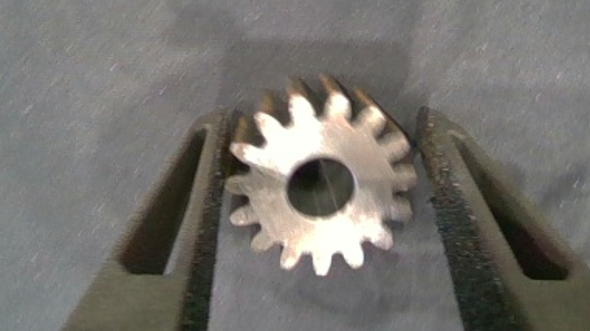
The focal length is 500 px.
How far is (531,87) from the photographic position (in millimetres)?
132

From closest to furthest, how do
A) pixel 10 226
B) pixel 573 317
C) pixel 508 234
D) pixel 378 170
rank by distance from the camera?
1. pixel 573 317
2. pixel 508 234
3. pixel 378 170
4. pixel 10 226

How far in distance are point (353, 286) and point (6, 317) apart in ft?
0.336

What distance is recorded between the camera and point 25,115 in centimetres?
12.6

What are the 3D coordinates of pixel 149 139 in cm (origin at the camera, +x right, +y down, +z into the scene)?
(-3.8, -0.7, 13.1)

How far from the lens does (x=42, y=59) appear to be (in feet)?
0.399

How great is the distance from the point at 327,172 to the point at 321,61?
28 millimetres

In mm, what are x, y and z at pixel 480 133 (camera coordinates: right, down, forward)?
(50, -9, 136)

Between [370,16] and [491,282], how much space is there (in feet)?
0.232

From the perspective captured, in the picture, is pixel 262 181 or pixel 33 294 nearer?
pixel 262 181

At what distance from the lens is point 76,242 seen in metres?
0.140

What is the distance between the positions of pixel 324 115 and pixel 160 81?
4.4cm

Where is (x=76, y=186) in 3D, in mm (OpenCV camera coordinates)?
(-59, 6, 134)

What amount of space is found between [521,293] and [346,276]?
7.7 cm

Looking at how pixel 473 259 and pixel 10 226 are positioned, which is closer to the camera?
pixel 473 259

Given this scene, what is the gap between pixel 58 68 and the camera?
12.3cm

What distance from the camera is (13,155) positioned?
0.426 feet

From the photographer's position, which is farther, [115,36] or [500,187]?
[115,36]

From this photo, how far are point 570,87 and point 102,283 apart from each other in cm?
12.3

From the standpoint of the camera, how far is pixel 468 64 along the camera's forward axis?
0.129 meters

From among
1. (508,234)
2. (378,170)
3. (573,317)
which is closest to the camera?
(573,317)

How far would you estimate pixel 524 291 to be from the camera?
0.248 feet

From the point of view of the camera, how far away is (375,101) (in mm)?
121
